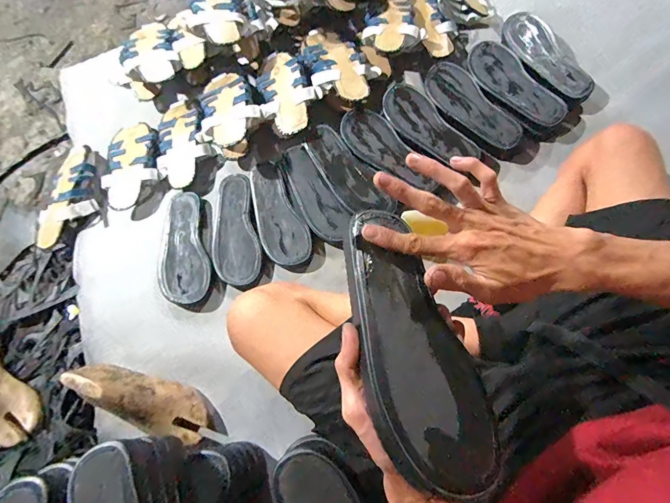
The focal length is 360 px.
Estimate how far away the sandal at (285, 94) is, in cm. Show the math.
Edge pixels: (266, 58), (304, 129)
Physical span ≈ 17.2 cm
Span in pixels = √((304 − 266)² + (129 − 58)²) = 81 px
Distance = focal length × physical span ÷ span in pixels = 360 × 17.2 ÷ 81 = 76.4 cm
